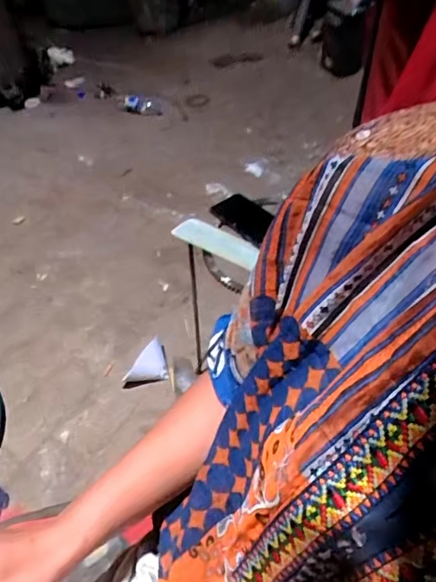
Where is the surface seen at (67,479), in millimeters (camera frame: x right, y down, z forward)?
(-307, 384, 941)

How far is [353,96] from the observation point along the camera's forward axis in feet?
5.763

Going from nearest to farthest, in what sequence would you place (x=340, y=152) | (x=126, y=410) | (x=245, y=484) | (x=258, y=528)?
(x=340, y=152)
(x=258, y=528)
(x=245, y=484)
(x=126, y=410)

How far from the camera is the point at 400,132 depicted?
0.247 meters

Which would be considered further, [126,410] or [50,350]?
[50,350]

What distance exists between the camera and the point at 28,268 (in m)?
1.344

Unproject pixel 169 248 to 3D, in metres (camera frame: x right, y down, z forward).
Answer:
(-0.140, -0.123, 1.329)

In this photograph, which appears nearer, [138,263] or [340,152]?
[340,152]

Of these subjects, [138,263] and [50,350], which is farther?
[138,263]

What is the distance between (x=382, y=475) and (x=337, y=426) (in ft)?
0.103

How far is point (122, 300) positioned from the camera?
1.256 metres

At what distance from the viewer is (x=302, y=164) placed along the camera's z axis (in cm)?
157.6

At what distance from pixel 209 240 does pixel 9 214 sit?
100.1 centimetres

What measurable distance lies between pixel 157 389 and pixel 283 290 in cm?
81.2

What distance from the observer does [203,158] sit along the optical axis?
65.09 inches

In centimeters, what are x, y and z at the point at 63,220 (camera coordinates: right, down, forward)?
(-49.1, -22.5, 146.7)

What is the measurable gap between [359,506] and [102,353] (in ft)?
3.220

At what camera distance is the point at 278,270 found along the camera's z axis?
31.4 centimetres

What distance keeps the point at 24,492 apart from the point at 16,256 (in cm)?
70.9

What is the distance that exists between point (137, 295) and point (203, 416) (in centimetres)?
88.0

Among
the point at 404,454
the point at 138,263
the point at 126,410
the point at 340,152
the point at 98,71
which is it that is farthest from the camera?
the point at 98,71

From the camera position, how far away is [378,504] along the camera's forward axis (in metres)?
0.235

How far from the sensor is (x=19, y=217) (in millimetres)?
1480
